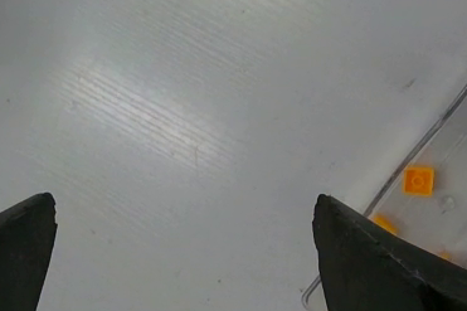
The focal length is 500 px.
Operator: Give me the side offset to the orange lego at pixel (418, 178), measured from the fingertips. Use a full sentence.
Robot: The left/right gap between the gripper fingers and the orange lego at pixel (418, 178) measures 13.0 centimetres right.
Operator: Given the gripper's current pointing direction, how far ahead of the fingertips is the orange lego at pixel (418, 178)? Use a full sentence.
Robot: Depth-wise, along the approach, the orange lego at pixel (418, 178) lies in front of the fingers by 8.7 centimetres.
